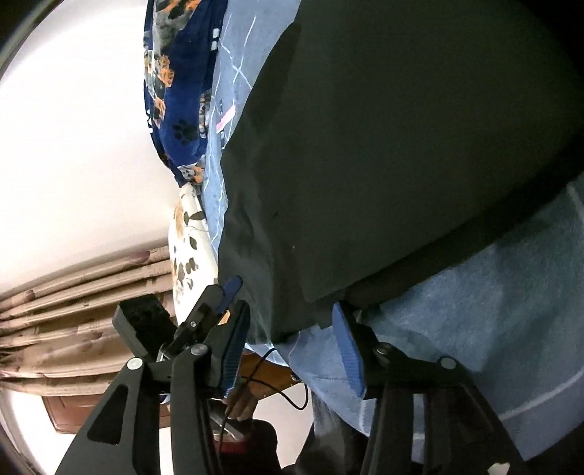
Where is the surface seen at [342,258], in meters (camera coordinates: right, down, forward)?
(0.028, 0.006, 0.121)

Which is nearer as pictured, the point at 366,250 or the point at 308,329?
the point at 366,250

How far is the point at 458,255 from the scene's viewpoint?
2.64 inches

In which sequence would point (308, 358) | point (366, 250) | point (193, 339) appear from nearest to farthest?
point (366, 250)
point (193, 339)
point (308, 358)

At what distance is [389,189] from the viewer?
0.087m

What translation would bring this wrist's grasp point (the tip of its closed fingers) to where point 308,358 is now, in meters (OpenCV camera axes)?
(0.015, 0.063, 0.056)

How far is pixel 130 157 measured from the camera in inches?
23.00

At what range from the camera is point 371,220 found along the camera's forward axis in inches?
3.94

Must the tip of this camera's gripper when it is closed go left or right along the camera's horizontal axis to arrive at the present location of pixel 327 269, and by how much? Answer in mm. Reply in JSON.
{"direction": "right", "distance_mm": 21}

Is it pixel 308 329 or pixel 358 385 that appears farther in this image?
pixel 308 329

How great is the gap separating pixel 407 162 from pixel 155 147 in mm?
780

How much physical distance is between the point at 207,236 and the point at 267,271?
53.1 centimetres

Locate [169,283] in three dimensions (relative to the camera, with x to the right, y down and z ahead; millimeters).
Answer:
(-613, 179, 1010)

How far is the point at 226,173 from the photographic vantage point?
0.276m

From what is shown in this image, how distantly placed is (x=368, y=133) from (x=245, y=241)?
22.4 cm

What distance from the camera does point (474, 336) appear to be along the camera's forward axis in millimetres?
62

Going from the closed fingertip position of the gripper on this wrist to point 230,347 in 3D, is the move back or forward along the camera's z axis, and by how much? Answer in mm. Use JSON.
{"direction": "back", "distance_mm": 48}

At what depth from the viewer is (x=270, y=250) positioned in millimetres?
227

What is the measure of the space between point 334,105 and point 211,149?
419mm

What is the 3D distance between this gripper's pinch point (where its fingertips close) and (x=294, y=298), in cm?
7.5

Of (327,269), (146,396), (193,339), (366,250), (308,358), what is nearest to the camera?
(146,396)

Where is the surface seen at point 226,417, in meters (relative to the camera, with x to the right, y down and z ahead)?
(-0.076, 0.200, 0.203)

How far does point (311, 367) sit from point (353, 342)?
0.364ft

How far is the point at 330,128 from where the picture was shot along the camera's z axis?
106mm

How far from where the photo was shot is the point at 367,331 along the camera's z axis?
0.091m

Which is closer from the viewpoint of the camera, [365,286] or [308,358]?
[365,286]

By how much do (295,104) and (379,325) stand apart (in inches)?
5.71
